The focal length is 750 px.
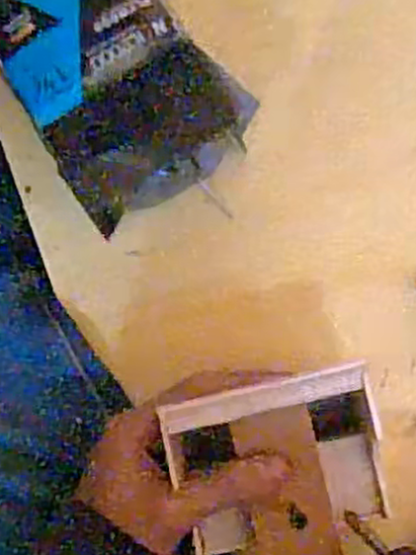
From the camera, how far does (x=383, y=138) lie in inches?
18.12

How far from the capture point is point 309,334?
44.7 centimetres

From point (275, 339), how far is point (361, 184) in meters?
0.107

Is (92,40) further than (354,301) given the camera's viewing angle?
No

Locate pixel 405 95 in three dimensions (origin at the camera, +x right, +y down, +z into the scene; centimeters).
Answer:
(11.9, -10.9, 46.1)

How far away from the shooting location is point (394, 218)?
1.478 feet

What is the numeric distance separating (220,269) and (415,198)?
123 mm

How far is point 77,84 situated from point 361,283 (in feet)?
0.645

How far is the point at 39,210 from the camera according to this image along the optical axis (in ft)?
1.494

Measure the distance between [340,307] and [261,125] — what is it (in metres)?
0.121

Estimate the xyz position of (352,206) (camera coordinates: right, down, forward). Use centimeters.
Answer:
(8.7, -4.2, 45.6)

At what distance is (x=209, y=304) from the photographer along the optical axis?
0.451 metres

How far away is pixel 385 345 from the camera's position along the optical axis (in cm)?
43.9

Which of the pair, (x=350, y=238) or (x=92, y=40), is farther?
(x=350, y=238)

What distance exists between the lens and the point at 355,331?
0.444m

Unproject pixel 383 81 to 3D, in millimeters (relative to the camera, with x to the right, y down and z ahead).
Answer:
(107, -118, 464)

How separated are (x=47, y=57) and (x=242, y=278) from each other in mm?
165

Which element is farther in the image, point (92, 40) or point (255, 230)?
point (255, 230)

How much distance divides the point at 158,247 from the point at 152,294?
0.029 metres

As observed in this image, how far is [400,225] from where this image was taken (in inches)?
17.69

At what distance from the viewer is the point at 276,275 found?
1.493 feet
